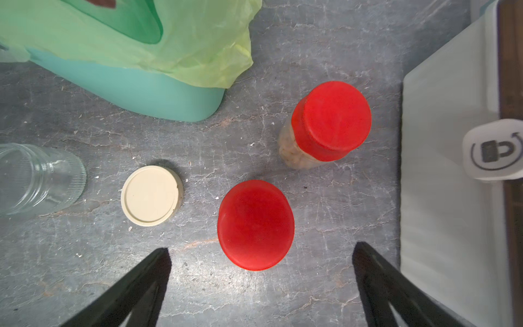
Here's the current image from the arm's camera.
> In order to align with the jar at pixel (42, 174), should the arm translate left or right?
left
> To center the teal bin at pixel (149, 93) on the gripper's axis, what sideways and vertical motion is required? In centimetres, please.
left: 11.1 centimetres / up: 6.0 centimetres
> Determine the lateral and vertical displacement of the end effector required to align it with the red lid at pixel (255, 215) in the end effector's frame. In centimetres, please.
left: 0.3 centimetres / down: 2.2 centimetres
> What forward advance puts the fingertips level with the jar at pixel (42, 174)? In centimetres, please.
roughly 11.9 centimetres
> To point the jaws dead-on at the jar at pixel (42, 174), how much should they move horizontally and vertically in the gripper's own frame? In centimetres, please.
left: 25.3 centimetres / down: 2.3 centimetres
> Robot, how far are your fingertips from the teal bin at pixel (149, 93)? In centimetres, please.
roughly 18.1 centimetres
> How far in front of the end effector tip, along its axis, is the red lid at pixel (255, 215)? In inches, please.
roughly 2.2 inches
